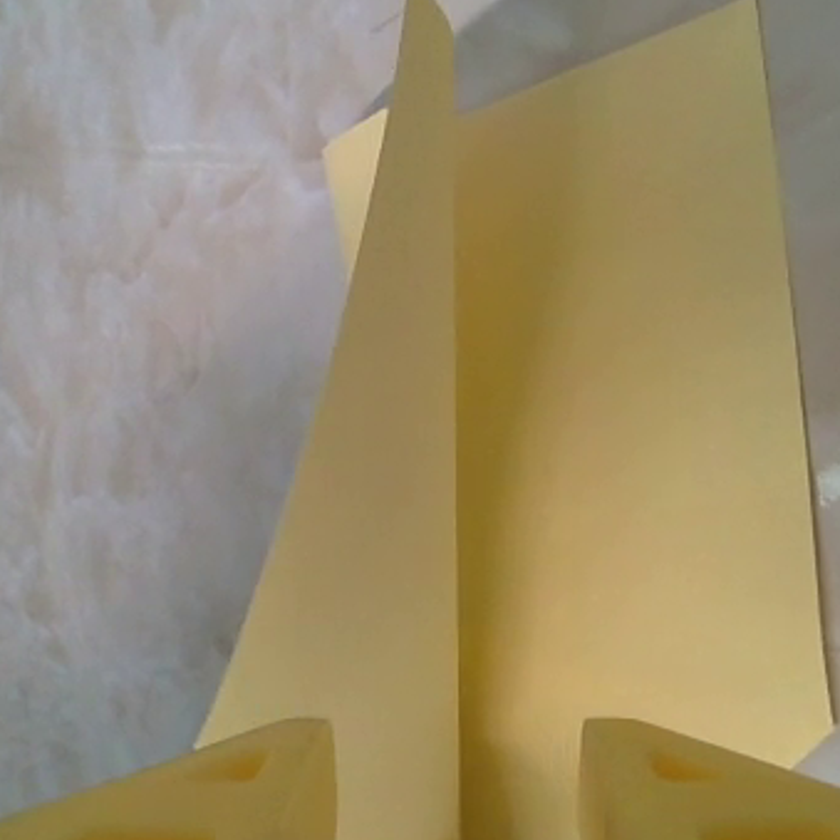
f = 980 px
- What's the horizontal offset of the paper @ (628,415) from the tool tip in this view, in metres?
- Roughly 0.027 metres to the right.
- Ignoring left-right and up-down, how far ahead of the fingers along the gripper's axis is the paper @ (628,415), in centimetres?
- About 6.7 centimetres.
